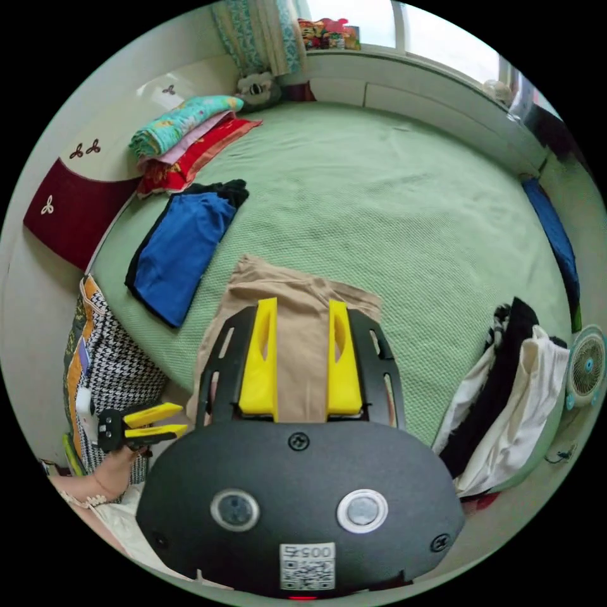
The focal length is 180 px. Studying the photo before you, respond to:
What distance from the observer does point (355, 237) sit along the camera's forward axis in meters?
0.324

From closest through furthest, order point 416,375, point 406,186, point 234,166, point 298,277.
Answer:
point 416,375
point 298,277
point 406,186
point 234,166

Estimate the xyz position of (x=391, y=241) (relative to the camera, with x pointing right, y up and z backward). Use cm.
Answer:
(16.9, 12.7, -31.1)

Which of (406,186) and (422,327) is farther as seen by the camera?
(406,186)

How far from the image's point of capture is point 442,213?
0.320 m

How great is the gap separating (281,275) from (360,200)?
0.253 meters

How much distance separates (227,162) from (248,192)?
31.9cm

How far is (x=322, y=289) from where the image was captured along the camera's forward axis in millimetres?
302

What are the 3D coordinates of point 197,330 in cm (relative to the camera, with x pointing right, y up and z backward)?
(-22.1, -5.0, -32.0)

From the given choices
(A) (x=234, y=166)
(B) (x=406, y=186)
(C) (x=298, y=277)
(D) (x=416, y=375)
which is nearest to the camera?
(D) (x=416, y=375)

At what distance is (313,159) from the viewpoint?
0.427 metres

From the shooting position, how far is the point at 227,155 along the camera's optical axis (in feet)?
1.731

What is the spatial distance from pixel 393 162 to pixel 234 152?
0.602 meters

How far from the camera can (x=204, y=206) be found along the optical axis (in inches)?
13.04

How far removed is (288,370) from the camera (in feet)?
0.891

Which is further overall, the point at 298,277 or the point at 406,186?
the point at 406,186

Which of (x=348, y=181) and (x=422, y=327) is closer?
(x=422, y=327)

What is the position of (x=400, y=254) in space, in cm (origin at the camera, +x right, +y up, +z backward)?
(18.1, 9.8, -30.0)

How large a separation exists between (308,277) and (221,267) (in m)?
0.188

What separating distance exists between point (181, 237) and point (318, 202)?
1.053 feet

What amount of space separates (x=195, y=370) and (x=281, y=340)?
7.58 inches

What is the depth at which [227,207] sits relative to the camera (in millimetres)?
325

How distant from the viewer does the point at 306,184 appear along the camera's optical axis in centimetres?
38.5
